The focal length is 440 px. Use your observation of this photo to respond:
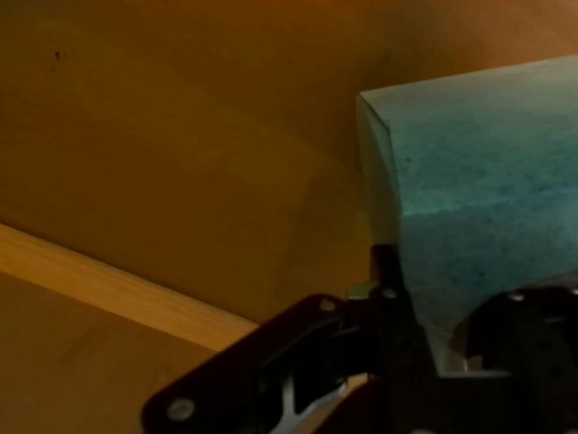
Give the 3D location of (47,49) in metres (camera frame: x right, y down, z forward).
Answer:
(-0.145, -0.101, 0.277)

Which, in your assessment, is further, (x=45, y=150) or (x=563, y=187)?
(x=45, y=150)

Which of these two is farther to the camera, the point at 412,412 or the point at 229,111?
the point at 229,111

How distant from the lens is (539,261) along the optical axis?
12.0cm

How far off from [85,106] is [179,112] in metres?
0.058

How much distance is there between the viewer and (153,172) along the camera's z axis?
31.0 cm

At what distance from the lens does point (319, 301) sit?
0.396ft

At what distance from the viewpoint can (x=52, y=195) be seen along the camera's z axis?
1.049ft

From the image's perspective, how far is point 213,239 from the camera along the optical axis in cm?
33.3

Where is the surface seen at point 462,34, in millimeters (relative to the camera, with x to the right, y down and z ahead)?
(107, -113, 267)

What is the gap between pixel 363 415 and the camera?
3.31 inches

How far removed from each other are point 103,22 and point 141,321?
0.203m

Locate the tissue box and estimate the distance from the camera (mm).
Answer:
(534,150), 137 mm

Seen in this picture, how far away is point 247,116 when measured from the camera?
0.959 ft

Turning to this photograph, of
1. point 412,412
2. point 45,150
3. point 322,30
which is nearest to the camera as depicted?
point 412,412

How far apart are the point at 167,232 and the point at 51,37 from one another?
0.142 meters

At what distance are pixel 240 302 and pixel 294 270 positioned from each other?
5.3 cm

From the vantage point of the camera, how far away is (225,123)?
29.5cm
